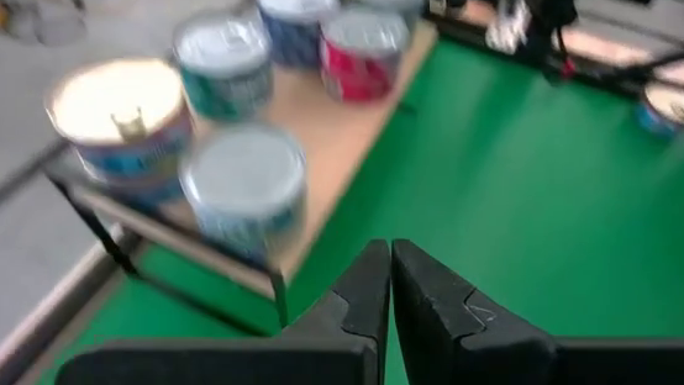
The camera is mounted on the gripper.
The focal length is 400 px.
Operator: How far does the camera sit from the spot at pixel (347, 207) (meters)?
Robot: 0.514m
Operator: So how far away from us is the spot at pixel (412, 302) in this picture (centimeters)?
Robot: 7.9cm
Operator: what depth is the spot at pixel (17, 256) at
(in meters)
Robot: 1.280m
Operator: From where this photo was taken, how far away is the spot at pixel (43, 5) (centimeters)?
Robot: 209.5cm
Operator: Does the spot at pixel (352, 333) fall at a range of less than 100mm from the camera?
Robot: yes
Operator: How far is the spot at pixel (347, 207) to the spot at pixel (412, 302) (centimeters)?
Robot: 43.5cm
